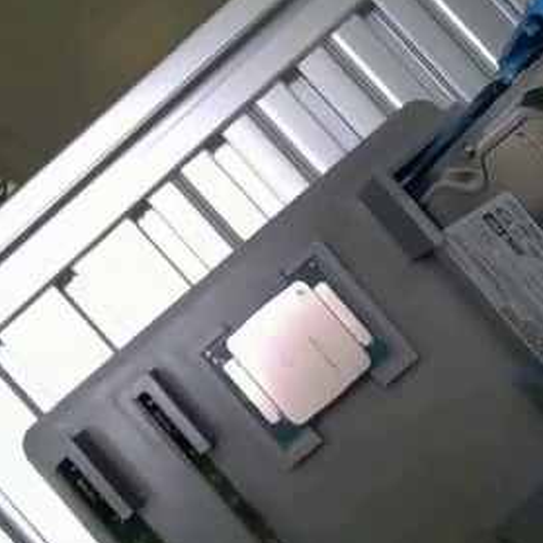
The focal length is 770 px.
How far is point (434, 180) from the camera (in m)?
0.24
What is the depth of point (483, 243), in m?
0.24
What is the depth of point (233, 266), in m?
0.29
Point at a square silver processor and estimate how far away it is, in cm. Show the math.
Pixel: (299, 350)
Opposite edges: (246, 399), (349, 309)
Span in pixels = sqrt((349 - 246)**2 + (399 - 309)**2) = 137 px
True span ~ 5.0 cm
Distance from the camera = focal length * true span / span in pixels = 770 * 5.0 / 137 = 28.1 cm
